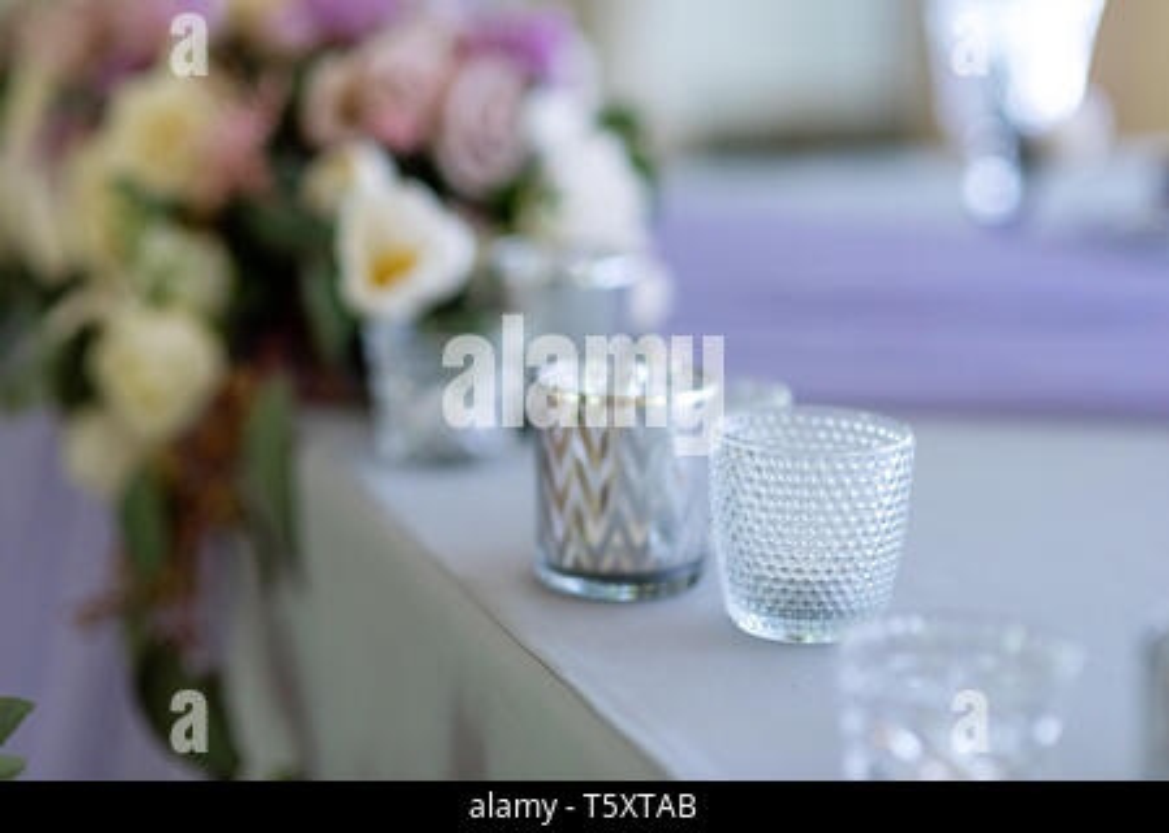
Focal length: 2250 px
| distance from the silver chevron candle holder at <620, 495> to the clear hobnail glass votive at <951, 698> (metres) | 0.16 |
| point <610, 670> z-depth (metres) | 0.74 |
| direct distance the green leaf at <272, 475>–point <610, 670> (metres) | 0.33 |
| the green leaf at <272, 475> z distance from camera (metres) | 1.03 |
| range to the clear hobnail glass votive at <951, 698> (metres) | 0.68 |
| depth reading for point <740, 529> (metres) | 0.76 |
